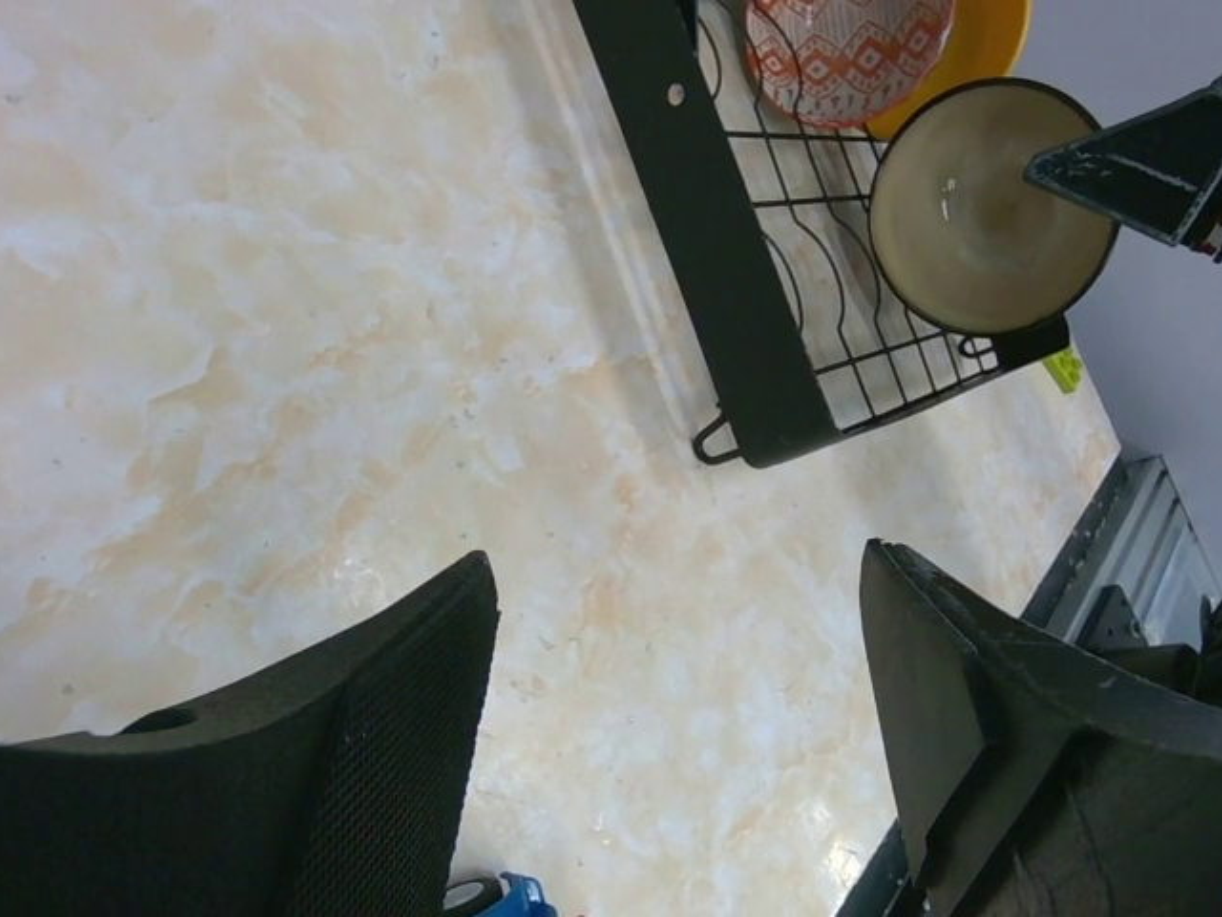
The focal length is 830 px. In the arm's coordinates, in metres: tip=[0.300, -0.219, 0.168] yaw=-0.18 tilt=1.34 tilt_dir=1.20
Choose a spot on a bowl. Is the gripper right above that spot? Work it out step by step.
Bowl: pixel (993, 249)
Spot straight below the gripper: (379, 667)
Error right in the picture ≈ 0.259 m
Error up in the picture ≈ 0.233 m
Picture right, in the arm's axes = (cos(yaw), sin(yaw)) = (cos(-0.18), sin(-0.18)) = (0.984, -0.179)
Picture up, in the arm's axes = (-sin(yaw), cos(yaw)) = (0.179, 0.984)
Move = error right × picture right + error up × picture up = 0.259 × (0.984, -0.179) + 0.233 × (0.179, 0.984) = (0.297, 0.183) m
New position = tip + move = (0.300, -0.219) + (0.297, 0.183) = (0.597, -0.036) m
Distance to move = √(0.297² + 0.183²) = 0.349 m
Lined up (within 0.02 m)? 0.349 ≥ 0.02, so no
